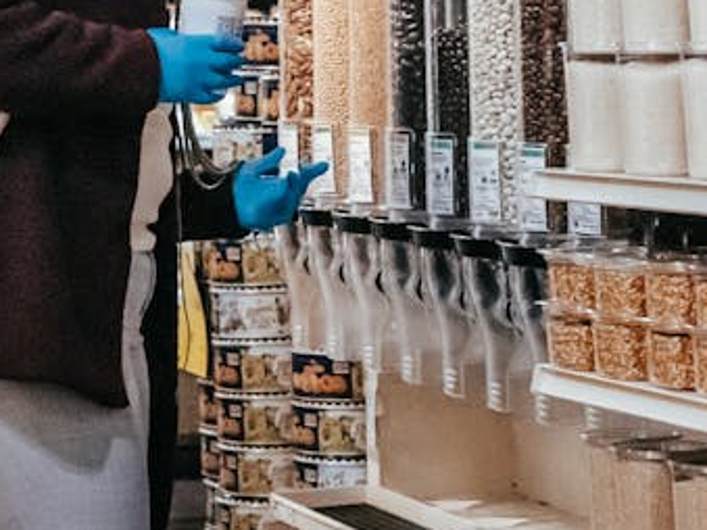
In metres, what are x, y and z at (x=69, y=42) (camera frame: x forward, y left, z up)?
(2.61, 0.36, 0.29)

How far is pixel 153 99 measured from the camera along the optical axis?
8.85 ft

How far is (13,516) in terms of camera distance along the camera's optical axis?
266 centimetres

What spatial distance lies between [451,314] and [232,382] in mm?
1359

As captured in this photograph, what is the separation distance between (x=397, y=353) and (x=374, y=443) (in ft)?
1.21

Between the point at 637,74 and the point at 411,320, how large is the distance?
891 millimetres

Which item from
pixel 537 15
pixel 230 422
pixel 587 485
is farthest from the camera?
pixel 230 422

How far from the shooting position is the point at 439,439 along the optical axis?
12.2ft

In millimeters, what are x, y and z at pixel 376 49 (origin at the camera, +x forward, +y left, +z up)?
(3328, -38, 353)

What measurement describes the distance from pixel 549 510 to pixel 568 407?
754 mm

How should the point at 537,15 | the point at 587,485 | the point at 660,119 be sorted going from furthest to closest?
the point at 587,485
the point at 537,15
the point at 660,119

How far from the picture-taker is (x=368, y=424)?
3.79 m

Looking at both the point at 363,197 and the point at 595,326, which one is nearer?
the point at 595,326

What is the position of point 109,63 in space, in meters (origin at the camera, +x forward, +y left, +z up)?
(2.63, 0.32, 0.26)

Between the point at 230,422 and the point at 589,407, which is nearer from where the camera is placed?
the point at 589,407

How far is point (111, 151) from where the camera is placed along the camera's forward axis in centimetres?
273

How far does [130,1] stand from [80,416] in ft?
1.91

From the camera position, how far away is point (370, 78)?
11.0 feet

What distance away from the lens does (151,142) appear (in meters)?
2.87

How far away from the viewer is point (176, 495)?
246 inches

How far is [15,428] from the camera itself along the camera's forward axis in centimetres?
266

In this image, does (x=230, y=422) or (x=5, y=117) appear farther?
(x=230, y=422)

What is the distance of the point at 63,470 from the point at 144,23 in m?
0.64
